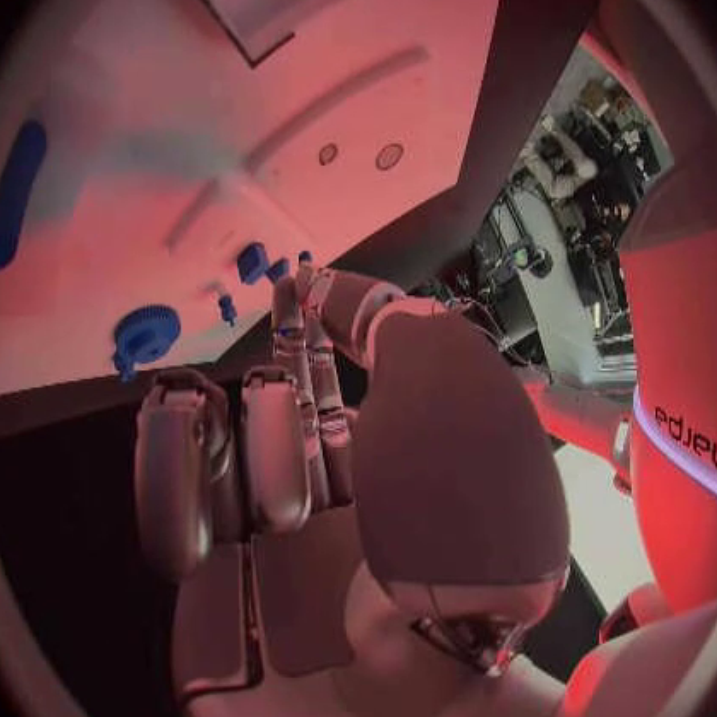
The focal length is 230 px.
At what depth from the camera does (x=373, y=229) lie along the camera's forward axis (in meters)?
0.24

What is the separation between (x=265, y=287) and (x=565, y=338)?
328.0cm

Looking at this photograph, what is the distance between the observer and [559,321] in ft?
6.90

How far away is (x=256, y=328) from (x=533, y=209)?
10.097ft

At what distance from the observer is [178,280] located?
139 mm

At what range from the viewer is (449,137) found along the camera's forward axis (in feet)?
0.50

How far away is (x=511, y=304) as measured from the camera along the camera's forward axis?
1.26 m

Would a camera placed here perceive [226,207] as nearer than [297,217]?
Yes

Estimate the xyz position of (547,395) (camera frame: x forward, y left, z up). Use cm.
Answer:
(38.6, -40.3, -5.9)

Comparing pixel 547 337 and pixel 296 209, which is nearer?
pixel 296 209

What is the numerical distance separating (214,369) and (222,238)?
276mm

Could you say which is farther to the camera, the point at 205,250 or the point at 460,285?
the point at 460,285

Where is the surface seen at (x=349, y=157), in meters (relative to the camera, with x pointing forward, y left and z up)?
(0.131, 0.007, 0.107)

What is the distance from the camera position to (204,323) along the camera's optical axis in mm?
212

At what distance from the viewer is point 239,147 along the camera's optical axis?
0.09 m

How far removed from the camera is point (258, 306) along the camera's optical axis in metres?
0.26

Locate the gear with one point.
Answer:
[142, 335]

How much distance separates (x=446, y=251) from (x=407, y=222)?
24.1 cm
